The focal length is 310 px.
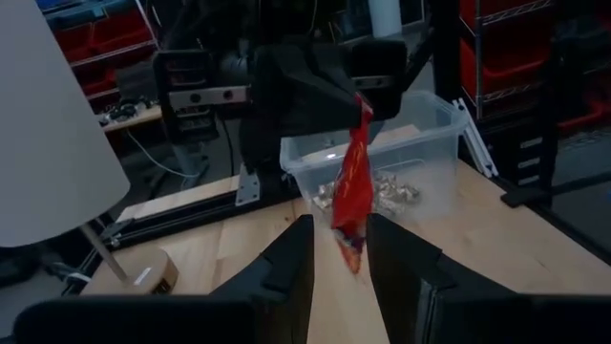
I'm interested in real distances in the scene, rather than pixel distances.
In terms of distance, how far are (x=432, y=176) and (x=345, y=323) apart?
228 mm

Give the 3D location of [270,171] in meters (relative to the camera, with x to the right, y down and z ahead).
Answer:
(-0.072, -0.006, 0.607)

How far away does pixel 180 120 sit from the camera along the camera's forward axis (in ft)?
0.66

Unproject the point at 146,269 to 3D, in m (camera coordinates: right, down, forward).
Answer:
(-0.254, 0.150, 0.483)

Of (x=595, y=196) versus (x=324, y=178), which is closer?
(x=324, y=178)

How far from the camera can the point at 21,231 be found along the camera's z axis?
1.139 ft

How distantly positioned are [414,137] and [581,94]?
439 mm

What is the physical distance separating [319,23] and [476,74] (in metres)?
1.48

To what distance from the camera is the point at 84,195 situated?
0.37m

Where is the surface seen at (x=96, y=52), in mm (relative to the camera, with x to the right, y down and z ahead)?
(-1821, -1059, 2642)

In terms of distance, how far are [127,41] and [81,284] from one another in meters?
2.81

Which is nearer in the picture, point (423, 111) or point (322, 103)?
point (322, 103)

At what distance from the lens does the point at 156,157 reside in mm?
3038

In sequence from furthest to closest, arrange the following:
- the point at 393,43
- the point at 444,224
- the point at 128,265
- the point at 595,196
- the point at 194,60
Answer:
the point at 595,196 > the point at 128,265 > the point at 444,224 > the point at 393,43 > the point at 194,60

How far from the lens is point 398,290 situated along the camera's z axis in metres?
0.07

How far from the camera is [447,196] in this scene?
454 mm

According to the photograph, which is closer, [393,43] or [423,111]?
[393,43]

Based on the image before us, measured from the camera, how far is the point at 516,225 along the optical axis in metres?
0.41

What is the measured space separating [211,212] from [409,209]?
380mm

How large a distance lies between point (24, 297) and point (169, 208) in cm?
209.5

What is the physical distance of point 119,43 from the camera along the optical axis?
8.759 ft

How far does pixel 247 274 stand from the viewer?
0.210 ft

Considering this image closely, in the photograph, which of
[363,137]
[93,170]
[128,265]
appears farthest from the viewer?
[128,265]
